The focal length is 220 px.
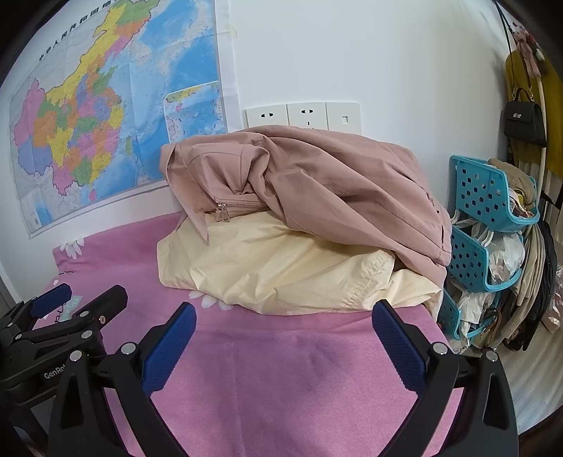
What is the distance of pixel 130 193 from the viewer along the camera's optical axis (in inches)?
16.54

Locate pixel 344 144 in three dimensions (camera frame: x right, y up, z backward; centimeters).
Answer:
(8.5, 13.3, -26.9)

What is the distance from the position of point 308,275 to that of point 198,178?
0.720 feet

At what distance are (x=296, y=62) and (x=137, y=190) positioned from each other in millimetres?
462

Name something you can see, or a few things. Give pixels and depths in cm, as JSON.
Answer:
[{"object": "jacket", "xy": [334, 186], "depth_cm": 24.6}, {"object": "cream garment", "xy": [282, 271], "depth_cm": 27.9}]

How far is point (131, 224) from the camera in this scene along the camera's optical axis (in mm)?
455

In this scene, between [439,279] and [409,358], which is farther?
[439,279]

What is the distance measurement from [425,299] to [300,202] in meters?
0.203

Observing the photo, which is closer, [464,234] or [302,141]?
[302,141]

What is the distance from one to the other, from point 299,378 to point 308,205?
192 millimetres

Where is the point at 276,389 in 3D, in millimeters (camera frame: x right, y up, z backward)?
(-7, -147, -176)

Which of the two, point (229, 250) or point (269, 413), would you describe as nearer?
point (269, 413)

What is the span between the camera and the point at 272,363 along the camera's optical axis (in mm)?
204

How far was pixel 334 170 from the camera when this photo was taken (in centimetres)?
24.5

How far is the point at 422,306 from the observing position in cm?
22.9

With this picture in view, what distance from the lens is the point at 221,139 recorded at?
0.315 metres

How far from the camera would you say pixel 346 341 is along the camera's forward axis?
8.40 inches

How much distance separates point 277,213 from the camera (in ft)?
0.972
